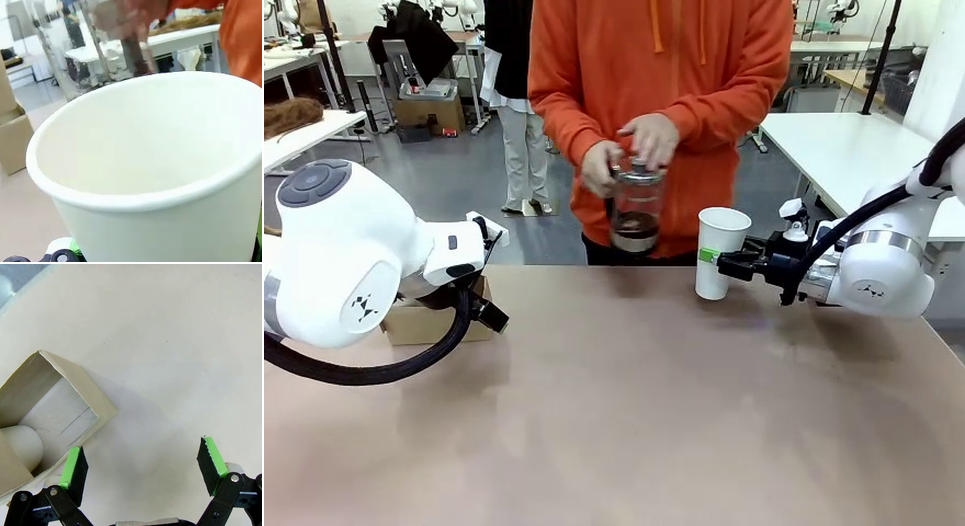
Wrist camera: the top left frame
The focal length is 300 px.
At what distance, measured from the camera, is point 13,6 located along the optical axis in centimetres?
550.3

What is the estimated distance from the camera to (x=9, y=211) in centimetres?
41.3

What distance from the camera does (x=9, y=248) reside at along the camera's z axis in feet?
1.098

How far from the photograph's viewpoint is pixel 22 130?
1.674 ft

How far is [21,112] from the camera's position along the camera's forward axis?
58.3 cm

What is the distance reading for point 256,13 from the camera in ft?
0.938

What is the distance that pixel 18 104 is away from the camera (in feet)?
1.936

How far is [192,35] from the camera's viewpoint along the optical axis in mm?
1717
